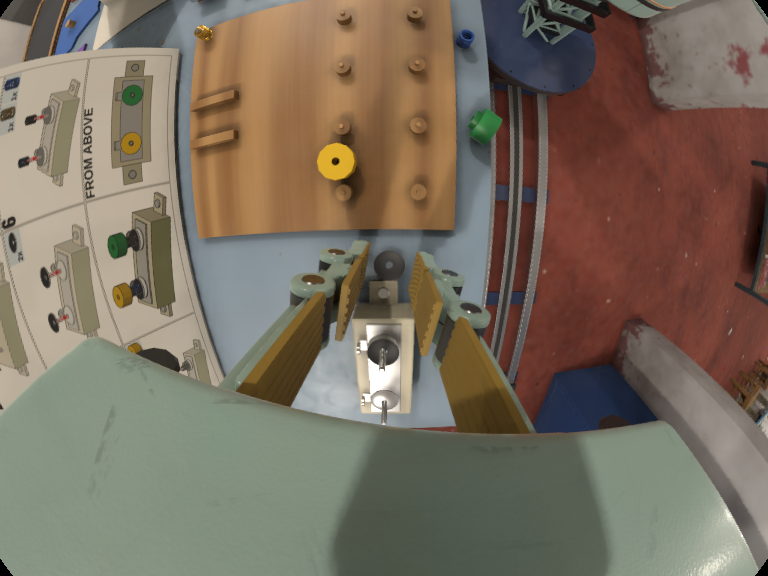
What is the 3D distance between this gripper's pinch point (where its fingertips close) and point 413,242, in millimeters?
46

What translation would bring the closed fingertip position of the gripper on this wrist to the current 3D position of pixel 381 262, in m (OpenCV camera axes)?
(-0.006, -0.013, 0.035)

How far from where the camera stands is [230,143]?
19.2 centimetres

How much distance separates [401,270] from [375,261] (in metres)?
0.023

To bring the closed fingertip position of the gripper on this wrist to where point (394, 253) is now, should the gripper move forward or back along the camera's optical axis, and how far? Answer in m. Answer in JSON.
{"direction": "forward", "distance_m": 0.030}

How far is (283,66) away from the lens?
0.550ft

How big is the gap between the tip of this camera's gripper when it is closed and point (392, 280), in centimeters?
3.8

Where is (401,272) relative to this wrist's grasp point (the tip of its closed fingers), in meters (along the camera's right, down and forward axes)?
(0.011, -0.005, 0.036)

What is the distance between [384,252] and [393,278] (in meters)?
0.024

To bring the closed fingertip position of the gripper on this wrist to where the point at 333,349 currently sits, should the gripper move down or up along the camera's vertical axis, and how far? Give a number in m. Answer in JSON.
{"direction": "down", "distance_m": 0.069}

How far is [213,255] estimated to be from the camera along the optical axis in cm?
23.8

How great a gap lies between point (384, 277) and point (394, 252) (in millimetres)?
23

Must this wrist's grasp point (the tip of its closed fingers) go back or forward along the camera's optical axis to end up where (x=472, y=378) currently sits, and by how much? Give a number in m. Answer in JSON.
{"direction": "back", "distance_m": 0.105}

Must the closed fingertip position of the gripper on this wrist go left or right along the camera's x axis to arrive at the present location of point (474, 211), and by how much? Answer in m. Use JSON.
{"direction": "right", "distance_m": 0.070}

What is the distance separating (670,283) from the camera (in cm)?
108.6

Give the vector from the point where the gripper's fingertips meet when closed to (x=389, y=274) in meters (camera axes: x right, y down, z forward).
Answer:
(0.001, -0.003, 0.038)

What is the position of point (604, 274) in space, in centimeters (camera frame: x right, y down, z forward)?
(108.1, -6.6, 109.5)

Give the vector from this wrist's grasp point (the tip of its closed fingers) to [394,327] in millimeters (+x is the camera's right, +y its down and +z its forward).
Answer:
(4, 39, 23)

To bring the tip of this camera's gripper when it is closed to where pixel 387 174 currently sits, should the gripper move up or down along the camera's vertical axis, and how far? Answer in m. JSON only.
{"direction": "up", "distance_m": 0.077}

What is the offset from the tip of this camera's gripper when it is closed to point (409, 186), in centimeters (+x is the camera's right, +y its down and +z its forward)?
(1.5, -6.9, 0.5)
